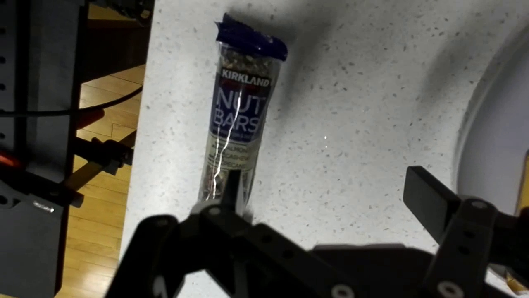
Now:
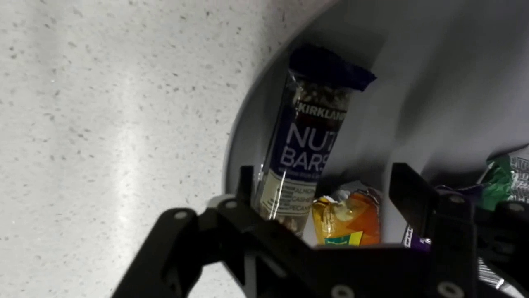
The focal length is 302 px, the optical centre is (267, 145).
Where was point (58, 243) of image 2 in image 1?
[281, 171]
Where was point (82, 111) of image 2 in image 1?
[355, 45]
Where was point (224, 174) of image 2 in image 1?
[473, 115]
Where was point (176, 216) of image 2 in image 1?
on the gripper
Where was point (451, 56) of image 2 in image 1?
out of view
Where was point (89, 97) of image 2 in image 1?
[366, 33]
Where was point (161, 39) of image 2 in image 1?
out of view
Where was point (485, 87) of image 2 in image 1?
out of view
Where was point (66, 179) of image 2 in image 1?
[315, 108]
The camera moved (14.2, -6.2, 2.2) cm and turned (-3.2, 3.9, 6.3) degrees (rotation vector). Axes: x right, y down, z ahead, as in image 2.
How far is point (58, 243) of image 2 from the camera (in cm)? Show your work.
Match in image 1: (281, 171)
Lens distortion: small
With the camera's turn undone = (281, 171) rotated by (3.2, -3.9, -6.3) degrees = (262, 154)
Shift in x = 262 - 58 = 204 px
Pixels from centre = 262 - 267 = -5 px
Depth = (focal length · move right - pixels from centre · move ahead) / shift = (302 · 14.2 - (-5) · 2.2) / 204 = (4288.4 - (-11)) / 204 = 4299.4 / 204 = 21.1 cm
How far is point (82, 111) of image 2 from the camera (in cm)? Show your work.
Match in image 1: (355, 45)
Lens distortion: small
With the camera's turn undone = (355, 45) rotated by (3.2, -3.9, -6.3) degrees = (322, 20)
Shift in x = 322 - 82 = 240 px
Pixels from centre = 322 - 267 = 55 px
Depth = (focal length · move right - pixels from centre · move ahead) / shift = (302 · 14.2 - 55 · 2.2) / 240 = (4288.4 - 121) / 240 = 4167.4 / 240 = 17.4 cm
